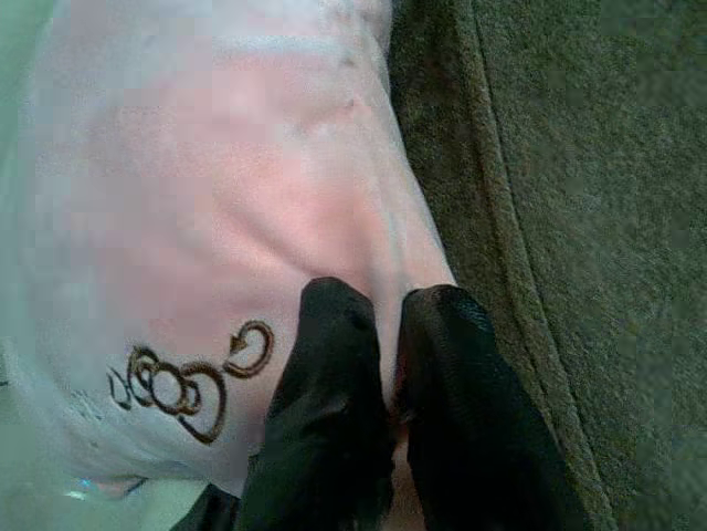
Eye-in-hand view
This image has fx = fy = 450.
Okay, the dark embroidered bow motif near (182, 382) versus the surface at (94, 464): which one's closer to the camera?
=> The dark embroidered bow motif near (182, 382), by the look of it.
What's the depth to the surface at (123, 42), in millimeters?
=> The surface at (123, 42) sits about 138 mm away.
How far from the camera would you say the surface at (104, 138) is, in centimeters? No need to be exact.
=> Approximately 13 cm.
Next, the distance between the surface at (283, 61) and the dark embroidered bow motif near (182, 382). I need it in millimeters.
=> Best guess: 87 mm.
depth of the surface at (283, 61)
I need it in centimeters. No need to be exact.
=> 12 cm or so.
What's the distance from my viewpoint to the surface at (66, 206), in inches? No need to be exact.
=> That's 6 in.
